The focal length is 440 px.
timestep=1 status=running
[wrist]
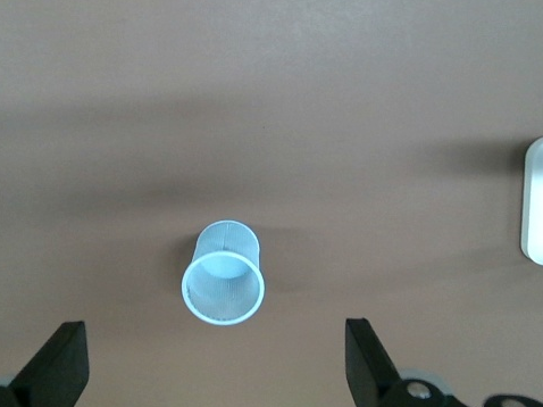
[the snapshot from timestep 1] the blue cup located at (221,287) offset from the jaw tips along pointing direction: 37.3 centimetres
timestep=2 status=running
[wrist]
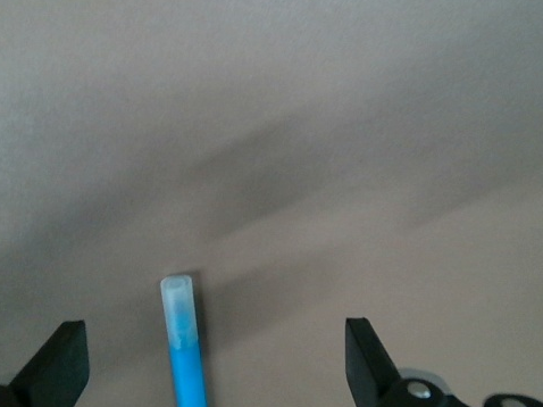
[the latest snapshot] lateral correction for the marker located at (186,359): left
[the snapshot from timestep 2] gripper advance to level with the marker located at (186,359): 5.8 centimetres
